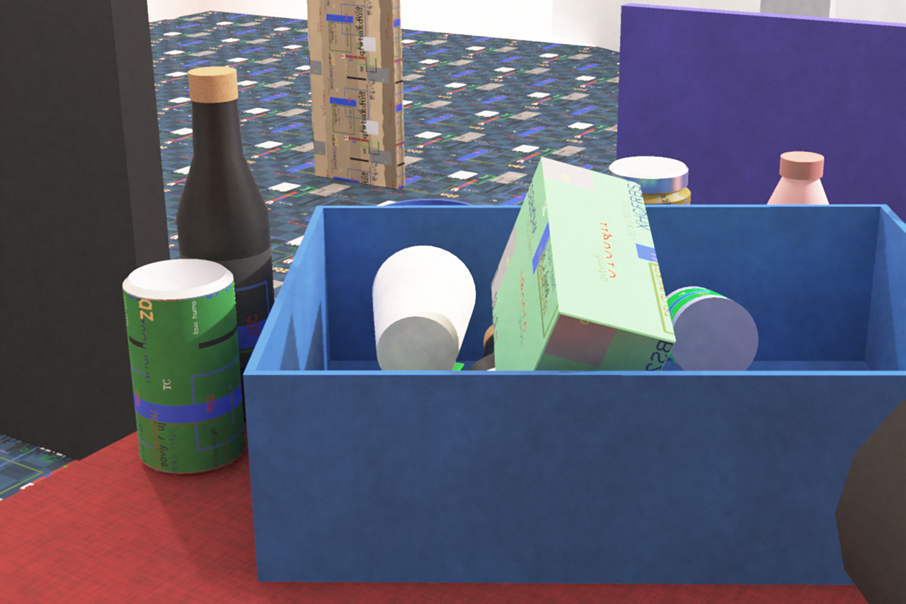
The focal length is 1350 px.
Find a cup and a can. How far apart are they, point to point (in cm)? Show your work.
Cup: at (421, 309), depth ≈ 85.1 cm
Can: at (185, 366), depth ≈ 80.5 cm
Gap in the image plane ≈ 14.4 cm
Depth gap = 85.1 − 80.5 = 4.6 cm
Straight-line distance = √(gap in the image plane² + depth gap²) = √(14.4² + 4.6²) = 15.1 cm
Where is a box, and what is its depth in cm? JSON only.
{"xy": [580, 279], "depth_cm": 70.3}
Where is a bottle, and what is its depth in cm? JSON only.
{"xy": [710, 331], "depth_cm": 82.1}
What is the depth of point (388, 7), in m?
3.58
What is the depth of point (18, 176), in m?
2.09
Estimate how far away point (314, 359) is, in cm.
90.8
